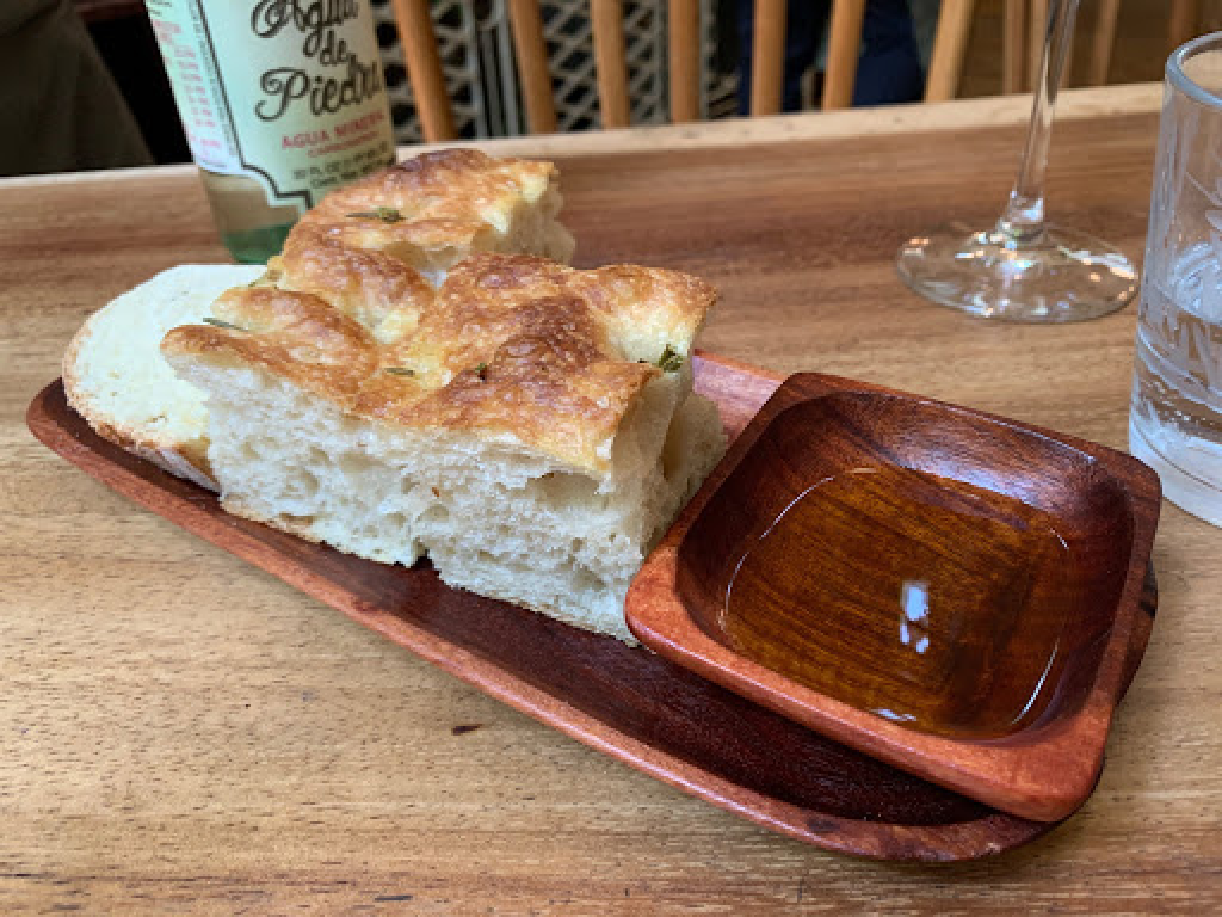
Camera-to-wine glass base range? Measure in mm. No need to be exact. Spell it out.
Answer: Five hundred thirty-five millimetres
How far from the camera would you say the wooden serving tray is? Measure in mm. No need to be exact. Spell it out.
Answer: Three hundred eighty-seven millimetres
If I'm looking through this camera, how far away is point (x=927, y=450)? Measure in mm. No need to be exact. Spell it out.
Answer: Four hundred twelve millimetres
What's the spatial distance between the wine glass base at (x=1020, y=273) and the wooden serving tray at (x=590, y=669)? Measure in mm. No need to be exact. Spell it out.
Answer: Two hundred twenty-nine millimetres
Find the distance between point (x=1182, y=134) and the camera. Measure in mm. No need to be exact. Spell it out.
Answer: Three hundred ninety-five millimetres
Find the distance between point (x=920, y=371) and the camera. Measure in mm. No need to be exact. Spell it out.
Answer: Four hundred ninety-four millimetres
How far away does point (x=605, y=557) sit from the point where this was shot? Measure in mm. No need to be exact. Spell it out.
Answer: Three hundred eighty-six millimetres
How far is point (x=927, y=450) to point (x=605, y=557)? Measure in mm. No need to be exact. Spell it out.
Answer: Eighty-eight millimetres
